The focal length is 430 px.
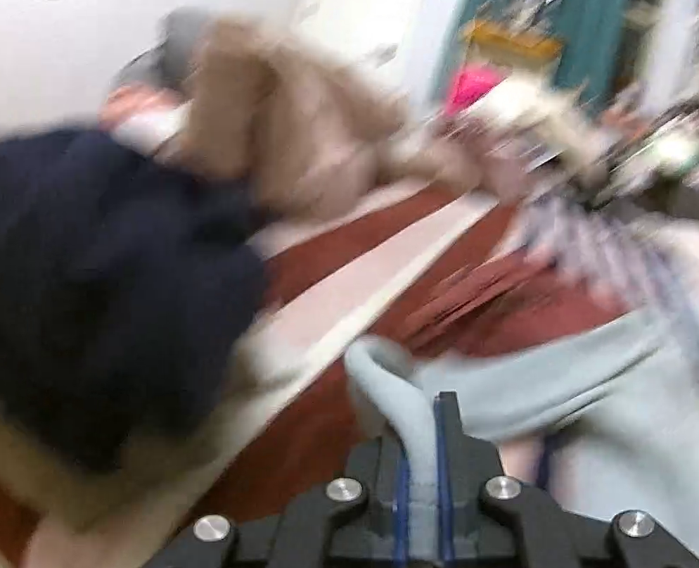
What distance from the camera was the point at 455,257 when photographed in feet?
2.201

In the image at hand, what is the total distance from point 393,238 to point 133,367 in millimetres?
557

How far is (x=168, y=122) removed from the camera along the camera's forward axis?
695 mm

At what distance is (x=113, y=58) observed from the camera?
1.763 metres

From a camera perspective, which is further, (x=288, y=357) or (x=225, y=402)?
(x=288, y=357)

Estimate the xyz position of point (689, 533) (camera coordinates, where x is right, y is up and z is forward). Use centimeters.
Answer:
(24.4, -19.0, 20.5)

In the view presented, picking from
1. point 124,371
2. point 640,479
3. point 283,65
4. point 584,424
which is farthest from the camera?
point 283,65

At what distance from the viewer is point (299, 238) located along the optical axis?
1.922 feet

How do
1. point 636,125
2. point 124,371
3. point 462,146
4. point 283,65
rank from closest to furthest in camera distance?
point 124,371 → point 283,65 → point 462,146 → point 636,125

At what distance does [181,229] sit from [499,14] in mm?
3015

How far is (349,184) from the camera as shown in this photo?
690 mm

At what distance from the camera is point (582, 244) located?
96.6 centimetres

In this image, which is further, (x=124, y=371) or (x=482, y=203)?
(x=482, y=203)

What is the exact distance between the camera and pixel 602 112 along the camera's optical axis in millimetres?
2437

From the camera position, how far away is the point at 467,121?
3.237ft

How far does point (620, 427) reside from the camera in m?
0.288

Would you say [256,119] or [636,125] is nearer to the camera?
[256,119]

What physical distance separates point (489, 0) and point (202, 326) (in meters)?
3.104

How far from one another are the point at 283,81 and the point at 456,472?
51.0cm

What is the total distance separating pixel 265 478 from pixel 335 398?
97 millimetres

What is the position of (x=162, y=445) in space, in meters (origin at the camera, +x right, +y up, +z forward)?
(-0.113, -0.092, 0.225)

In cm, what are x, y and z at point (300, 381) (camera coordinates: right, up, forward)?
(-4.0, -7.6, 33.3)

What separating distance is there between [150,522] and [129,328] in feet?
0.412
